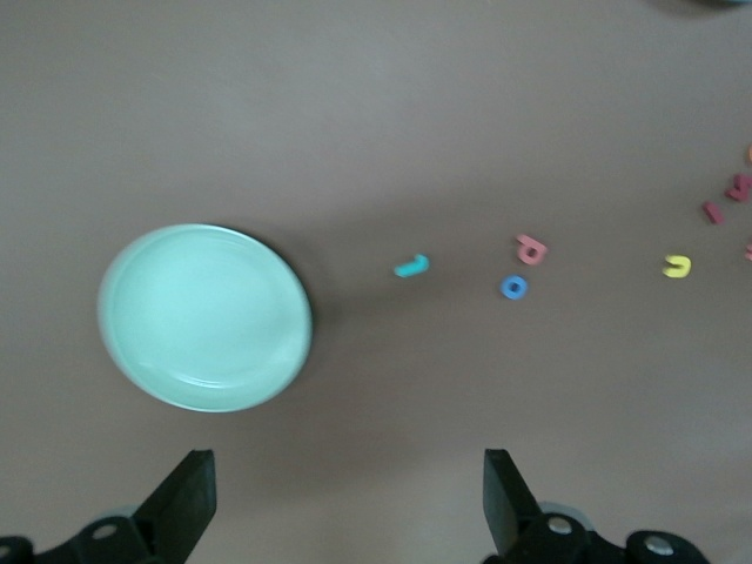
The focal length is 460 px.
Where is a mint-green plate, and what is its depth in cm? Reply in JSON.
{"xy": [207, 323], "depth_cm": 47.0}
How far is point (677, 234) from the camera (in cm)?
48.7
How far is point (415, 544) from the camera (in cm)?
58.4
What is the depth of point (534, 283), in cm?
49.0
